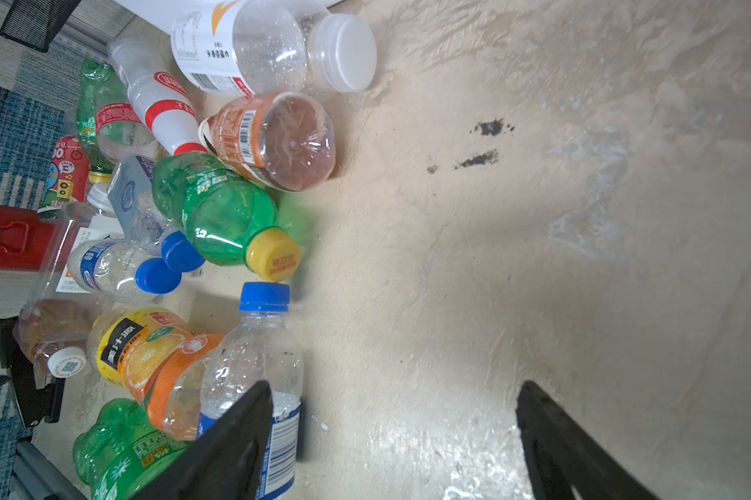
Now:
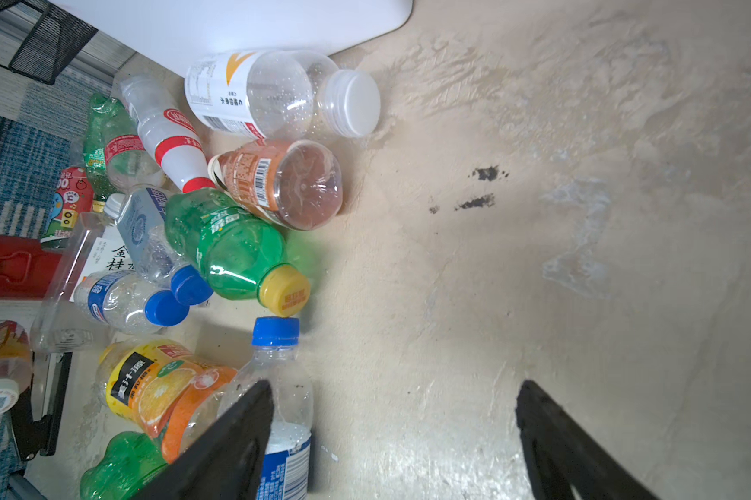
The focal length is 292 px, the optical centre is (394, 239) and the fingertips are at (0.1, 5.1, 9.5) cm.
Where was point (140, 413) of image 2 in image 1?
[128, 377]
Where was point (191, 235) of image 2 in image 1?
[177, 197]
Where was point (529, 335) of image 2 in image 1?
[530, 301]
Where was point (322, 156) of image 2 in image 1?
[313, 111]
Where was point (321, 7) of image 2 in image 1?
out of view
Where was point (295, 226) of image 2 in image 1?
[284, 186]
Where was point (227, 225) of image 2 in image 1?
[214, 185]
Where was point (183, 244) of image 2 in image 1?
[170, 207]
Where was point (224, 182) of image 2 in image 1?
[213, 144]
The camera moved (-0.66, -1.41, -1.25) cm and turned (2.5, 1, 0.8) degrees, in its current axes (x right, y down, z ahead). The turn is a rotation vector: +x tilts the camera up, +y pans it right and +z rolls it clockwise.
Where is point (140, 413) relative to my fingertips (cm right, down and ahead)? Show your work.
Match in image 1: (128, 377)
Lens distortion: small
Without the rotation = (128, 377) rotated by (-2.5, -1, -0.8) degrees = (114, 399)
Disparity in x = 114 - 140 = -26 px
Pixels from centre = 114 - 394 = -280 px
Depth = (focal length * move right - pixels from centre * move ahead) / disparity = (292 * (-0.66) - (-280) * (-1.25)) / (-26) = (-192.72 - 350) / (-26) = -542.72 / (-26) = 20.9 cm
Right of the camera ~ -18.3 cm
Down from the camera ~ 11.7 cm
From the fingertips = (right, down, depth) - fingertips = (-18.3, 11.7, 20.9) - (0.1, 5.1, 9.5) = (-18.4, 6.6, 11.4) cm
Between the fingers? no
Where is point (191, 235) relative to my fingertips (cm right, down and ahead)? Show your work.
Match in image 1: (177, 197)
Lens distortion: small, but non-square pixels can throw off triangulation
Depth ~ 22.2 cm
Right of the camera = (x - centre x) * depth / focal length = (191 - 394) * 22.2 / 292 = -15.4 cm
Down from the camera = (y - centre y) * depth / focal length = (235 - 239) * 22.2 / 292 = -0.3 cm
From the fingertips = (right, down, depth) - fingertips = (-15.4, -0.3, 22.2) - (0.1, 5.1, 9.5) = (-15.5, -5.4, 12.7) cm
Between the fingers? no
